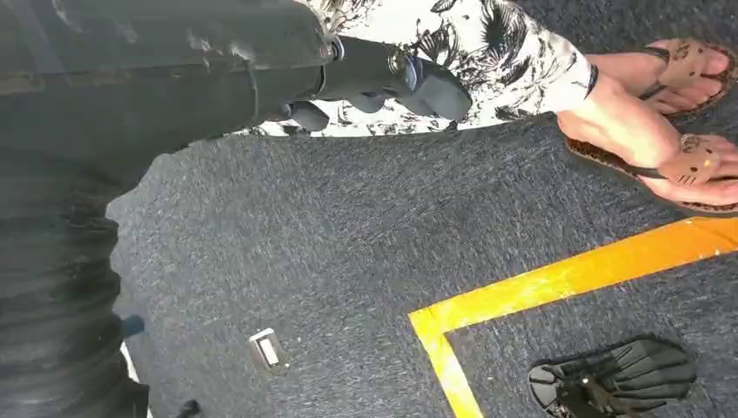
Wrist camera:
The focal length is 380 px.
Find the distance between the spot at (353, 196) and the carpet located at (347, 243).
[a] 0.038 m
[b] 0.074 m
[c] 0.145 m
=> b
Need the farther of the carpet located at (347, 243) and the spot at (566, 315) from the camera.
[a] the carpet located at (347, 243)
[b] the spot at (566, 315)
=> a
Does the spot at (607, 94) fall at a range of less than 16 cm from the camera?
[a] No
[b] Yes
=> a
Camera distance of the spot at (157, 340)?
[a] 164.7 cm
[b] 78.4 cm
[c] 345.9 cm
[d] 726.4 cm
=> b
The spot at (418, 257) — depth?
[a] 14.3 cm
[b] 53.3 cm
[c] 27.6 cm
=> b
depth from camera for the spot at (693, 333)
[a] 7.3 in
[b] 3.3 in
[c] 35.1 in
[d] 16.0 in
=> d
